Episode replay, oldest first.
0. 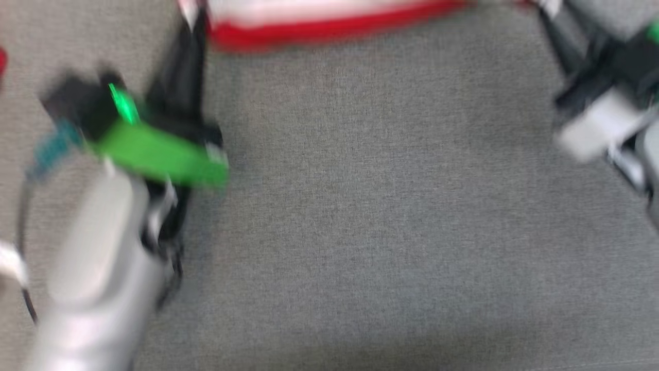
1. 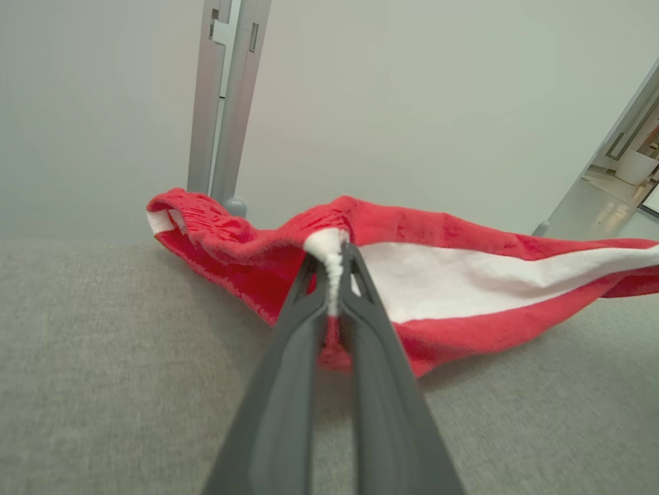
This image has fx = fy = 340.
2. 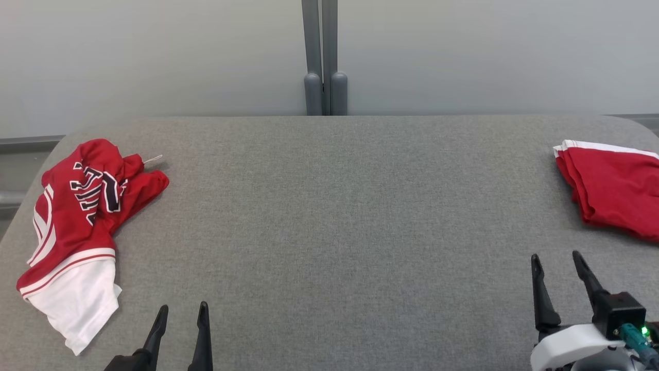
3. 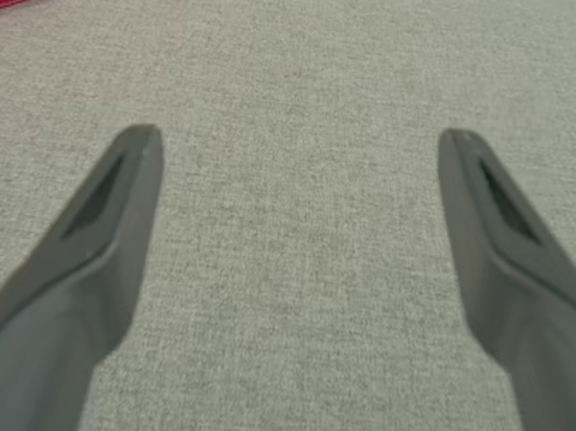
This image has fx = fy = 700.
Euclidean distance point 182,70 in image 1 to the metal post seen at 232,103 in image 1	0.076 metres
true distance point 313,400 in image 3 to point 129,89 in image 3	0.148 metres
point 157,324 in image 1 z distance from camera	0.168 metres
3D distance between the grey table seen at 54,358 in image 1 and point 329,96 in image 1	0.486 metres
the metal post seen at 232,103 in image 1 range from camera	0.465 metres
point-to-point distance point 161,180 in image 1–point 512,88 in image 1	0.666 metres
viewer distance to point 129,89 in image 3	0.279 metres
